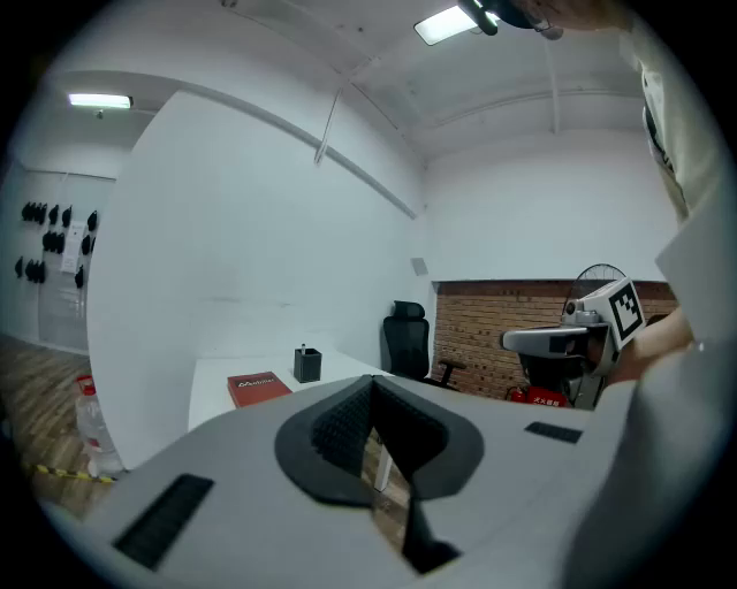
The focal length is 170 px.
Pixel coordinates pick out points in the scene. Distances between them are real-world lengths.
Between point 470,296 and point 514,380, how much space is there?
0.939 meters

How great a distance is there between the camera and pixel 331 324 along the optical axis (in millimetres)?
1089

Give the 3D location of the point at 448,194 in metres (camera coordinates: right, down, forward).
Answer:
(0.922, -1.127, 1.761)

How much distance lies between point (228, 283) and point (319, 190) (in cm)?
77.4

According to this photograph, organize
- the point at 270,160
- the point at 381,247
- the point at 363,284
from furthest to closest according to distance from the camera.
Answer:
the point at 381,247, the point at 363,284, the point at 270,160

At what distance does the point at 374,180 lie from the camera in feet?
4.261

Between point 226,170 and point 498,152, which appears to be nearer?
point 226,170

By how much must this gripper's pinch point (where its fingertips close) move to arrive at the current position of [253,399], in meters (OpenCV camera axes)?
(-0.316, 0.237, 0.261)

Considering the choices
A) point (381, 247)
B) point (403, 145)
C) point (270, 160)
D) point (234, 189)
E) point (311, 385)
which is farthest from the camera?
point (403, 145)

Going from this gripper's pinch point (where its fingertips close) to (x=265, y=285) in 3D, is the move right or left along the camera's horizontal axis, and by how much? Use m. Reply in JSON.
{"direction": "left", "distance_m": 0.528}

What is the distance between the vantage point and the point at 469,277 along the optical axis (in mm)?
1548

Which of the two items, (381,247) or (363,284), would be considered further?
(381,247)

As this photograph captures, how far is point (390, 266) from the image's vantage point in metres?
1.552

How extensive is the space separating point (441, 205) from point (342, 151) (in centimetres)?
127.6

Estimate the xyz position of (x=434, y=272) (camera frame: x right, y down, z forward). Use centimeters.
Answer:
(70.2, -21.1, 178.3)

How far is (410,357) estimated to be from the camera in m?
1.417

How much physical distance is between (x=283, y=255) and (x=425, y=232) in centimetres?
156.9

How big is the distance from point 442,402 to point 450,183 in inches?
92.21

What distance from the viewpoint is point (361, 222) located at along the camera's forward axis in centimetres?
127.5

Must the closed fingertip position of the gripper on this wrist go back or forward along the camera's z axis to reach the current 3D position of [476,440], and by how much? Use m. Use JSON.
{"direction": "back", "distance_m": 0.067}

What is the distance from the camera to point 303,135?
0.853 meters

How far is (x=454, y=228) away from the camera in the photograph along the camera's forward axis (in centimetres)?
168.5

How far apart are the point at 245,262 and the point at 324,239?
1.583ft

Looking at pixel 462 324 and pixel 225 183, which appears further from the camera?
pixel 462 324

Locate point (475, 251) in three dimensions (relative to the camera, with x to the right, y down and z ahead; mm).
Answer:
(1040, -398, 1529)

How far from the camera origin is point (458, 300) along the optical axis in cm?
172.8

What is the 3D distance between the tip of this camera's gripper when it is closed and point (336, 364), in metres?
0.842
